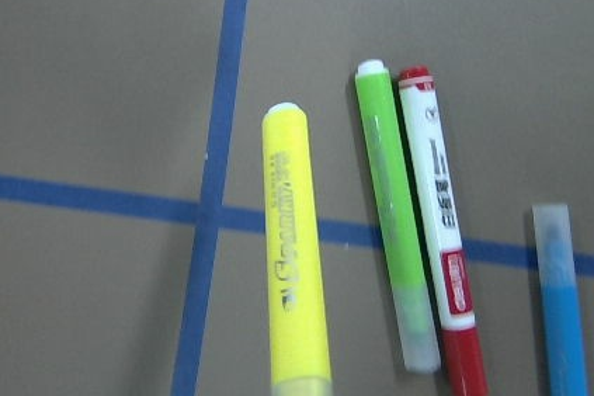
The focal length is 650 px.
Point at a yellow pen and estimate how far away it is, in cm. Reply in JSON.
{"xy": [301, 357], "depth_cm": 15.9}
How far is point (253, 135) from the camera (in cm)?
29.1
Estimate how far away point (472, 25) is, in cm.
31.1
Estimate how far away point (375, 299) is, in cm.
29.2
